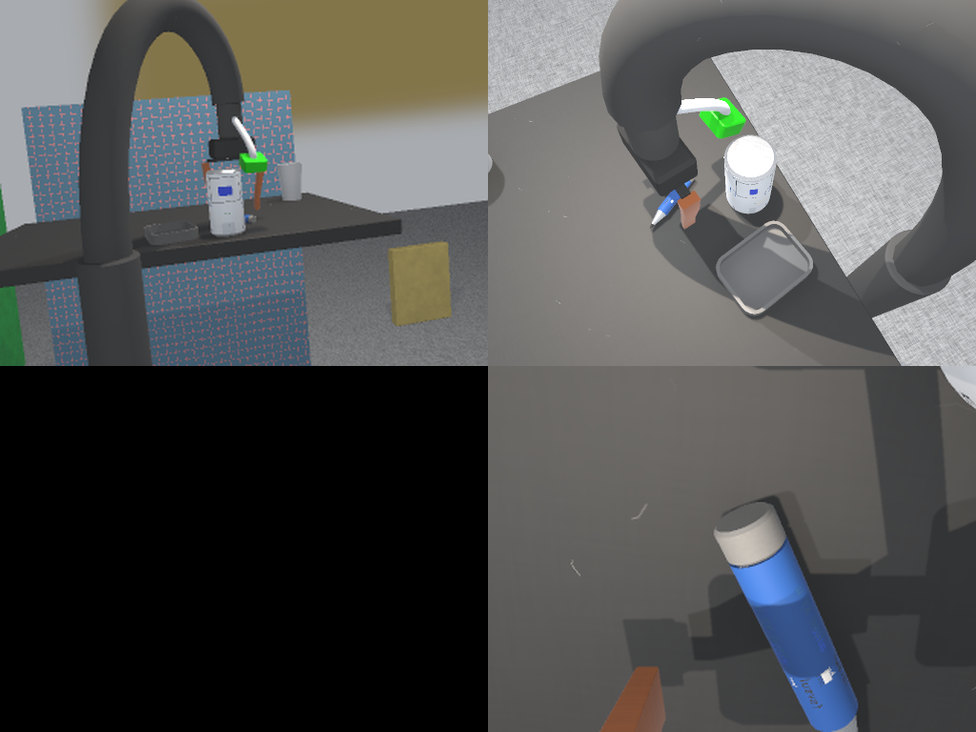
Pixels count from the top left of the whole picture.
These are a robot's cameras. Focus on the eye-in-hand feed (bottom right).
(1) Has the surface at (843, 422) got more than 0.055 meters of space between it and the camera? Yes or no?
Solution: yes
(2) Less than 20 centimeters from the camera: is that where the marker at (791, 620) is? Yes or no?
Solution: yes
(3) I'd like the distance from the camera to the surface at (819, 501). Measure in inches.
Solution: Depth: 4.9 inches.
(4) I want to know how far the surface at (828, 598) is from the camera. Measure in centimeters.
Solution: Depth: 13.8 centimeters.
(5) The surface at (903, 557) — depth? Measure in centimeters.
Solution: 12.9 centimeters, roughly.
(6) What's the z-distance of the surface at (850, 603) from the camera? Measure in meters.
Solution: The depth is 0.138 meters.
